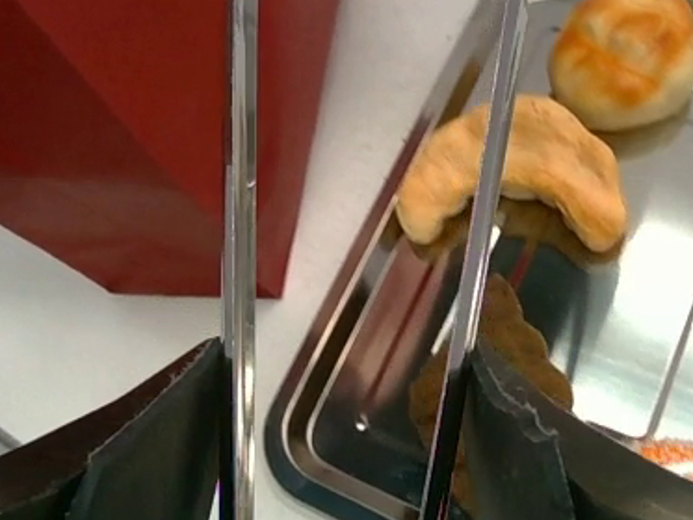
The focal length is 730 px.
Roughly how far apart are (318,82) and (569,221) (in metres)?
0.179

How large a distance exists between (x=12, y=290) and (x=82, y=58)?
26.4 cm

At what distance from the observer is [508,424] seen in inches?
3.89

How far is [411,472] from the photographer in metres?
0.346

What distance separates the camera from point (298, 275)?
0.411 m

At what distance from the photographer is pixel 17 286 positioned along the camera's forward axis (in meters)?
0.464

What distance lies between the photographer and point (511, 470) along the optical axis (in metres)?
0.094

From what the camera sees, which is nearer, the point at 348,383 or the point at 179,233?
the point at 179,233

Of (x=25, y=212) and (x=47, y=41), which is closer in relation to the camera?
(x=47, y=41)

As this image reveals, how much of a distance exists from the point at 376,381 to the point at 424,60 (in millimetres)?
206

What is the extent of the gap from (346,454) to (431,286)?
0.319 feet

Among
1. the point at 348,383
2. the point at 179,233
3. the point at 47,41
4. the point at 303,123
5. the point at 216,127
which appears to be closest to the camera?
the point at 47,41

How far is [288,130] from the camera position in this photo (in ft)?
1.313

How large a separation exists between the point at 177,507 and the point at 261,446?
268mm

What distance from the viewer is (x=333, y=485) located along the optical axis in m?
0.352

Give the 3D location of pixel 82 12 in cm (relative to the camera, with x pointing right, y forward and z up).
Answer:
(-8.6, 24.3, 8.1)

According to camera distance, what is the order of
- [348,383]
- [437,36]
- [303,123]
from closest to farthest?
[348,383] < [303,123] < [437,36]

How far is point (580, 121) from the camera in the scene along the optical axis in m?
0.391

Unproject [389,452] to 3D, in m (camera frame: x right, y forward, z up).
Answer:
(0.021, 0.354, -0.094)

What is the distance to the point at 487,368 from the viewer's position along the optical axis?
12.6 cm

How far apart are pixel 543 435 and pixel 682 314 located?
0.283 meters

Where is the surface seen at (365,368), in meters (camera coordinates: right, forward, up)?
(0.010, 0.376, -0.056)
